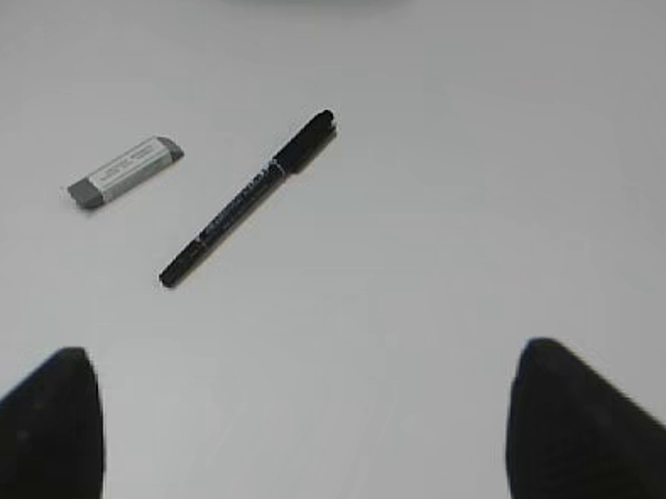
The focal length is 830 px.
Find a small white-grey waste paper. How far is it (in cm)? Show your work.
Position in the image: (154, 153)
Edge pixels: (77, 201), (173, 142)
Apparent size = sqrt((173 - 77)**2 + (201 - 142)**2) = 113 px
Real size ~ 6.1 cm
Depth = focal length * real size / apparent size = 830 * 6.1 / 113 = 44.8 cm
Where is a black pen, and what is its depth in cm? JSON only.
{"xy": [308, 141], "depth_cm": 45.5}
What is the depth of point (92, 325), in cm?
40.0
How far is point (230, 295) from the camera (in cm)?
40.9
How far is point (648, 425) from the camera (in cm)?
9.4
